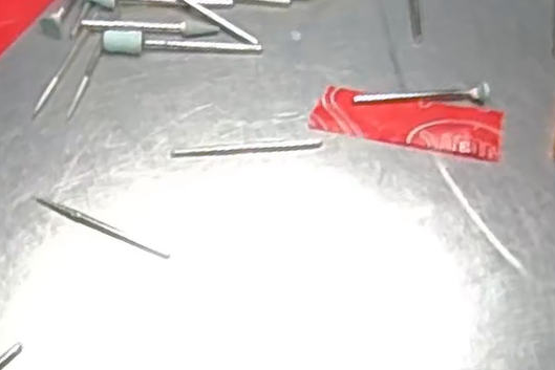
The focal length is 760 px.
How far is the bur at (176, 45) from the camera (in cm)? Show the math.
Opposite edges: (101, 46), (262, 47)
True size ≈ 5.0 cm
Size in the image = √((262 - 101)² + (47 - 46)²) = 161 px
Depth = focal length · true size / size in the image = 760 · 5.0 / 161 = 23.6 cm
